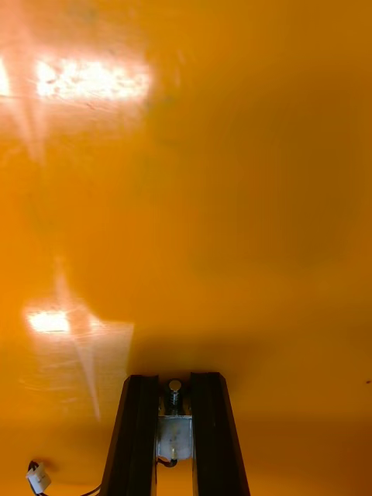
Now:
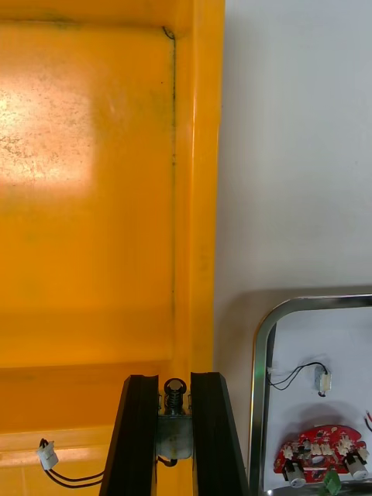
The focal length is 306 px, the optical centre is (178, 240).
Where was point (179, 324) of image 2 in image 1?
out of view
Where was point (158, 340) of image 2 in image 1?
out of view
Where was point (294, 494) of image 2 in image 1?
out of view
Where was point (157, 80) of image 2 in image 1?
out of view
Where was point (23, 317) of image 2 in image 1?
hidden
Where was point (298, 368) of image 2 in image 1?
out of view
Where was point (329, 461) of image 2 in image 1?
out of view
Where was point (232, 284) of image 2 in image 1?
out of view
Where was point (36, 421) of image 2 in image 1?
out of view
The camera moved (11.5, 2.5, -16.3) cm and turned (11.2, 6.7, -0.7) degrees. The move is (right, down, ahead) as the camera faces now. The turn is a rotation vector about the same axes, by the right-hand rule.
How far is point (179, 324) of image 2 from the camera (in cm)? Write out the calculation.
In image 1: out of view, so can't triangulate
Depth ~ 25.4 cm
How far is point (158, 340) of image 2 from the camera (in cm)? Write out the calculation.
In image 1: out of view, so can't triangulate
Depth ~ 26.9 cm
